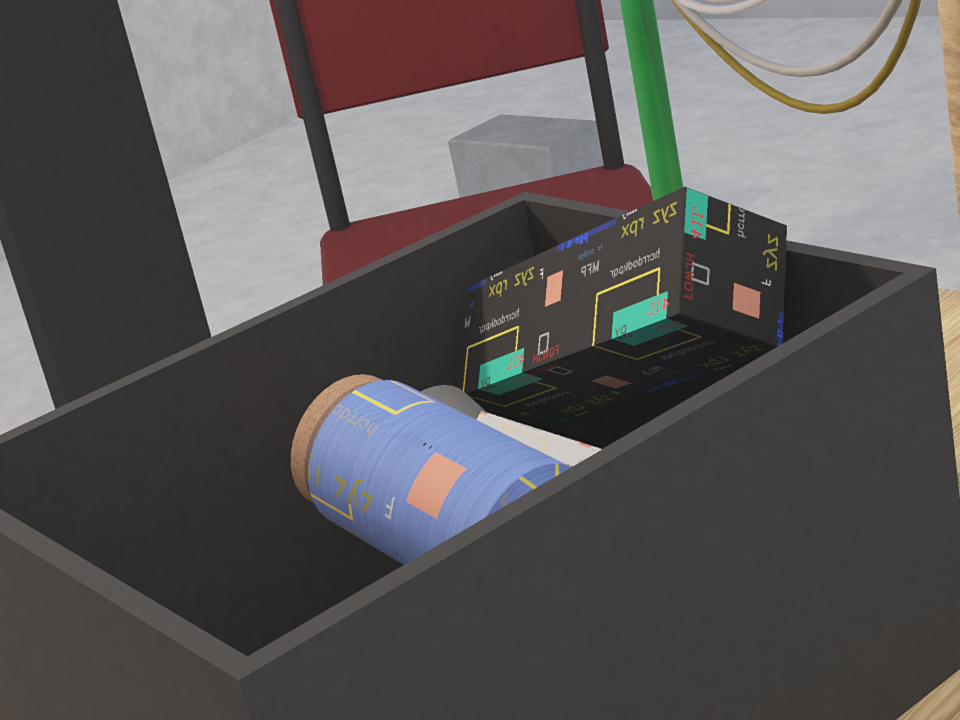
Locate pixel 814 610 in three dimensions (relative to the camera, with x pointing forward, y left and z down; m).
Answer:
(0.835, -0.157, 0.117)

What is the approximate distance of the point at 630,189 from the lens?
7.601 feet

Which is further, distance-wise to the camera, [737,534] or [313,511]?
[313,511]

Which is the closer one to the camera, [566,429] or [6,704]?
[6,704]

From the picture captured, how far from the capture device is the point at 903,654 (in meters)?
0.888

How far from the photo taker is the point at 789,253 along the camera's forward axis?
0.901 m

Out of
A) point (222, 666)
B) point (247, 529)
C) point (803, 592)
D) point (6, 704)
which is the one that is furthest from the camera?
point (247, 529)

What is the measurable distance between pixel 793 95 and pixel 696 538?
348.4 cm

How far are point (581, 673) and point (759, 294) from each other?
0.764ft

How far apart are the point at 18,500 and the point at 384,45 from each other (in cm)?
151.7

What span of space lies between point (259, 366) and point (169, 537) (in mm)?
103

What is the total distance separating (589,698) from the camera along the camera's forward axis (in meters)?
0.749

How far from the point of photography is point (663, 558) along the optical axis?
29.99 inches

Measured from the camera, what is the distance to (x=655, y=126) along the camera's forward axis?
127.0cm

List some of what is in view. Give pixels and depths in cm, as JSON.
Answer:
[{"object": "jar", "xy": [406, 465], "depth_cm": 81.6}]

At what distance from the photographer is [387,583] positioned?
2.212 feet

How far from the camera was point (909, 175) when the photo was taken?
11.464 ft

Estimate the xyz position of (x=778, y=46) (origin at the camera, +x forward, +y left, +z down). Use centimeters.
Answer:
(453.8, -75.9, -79.7)
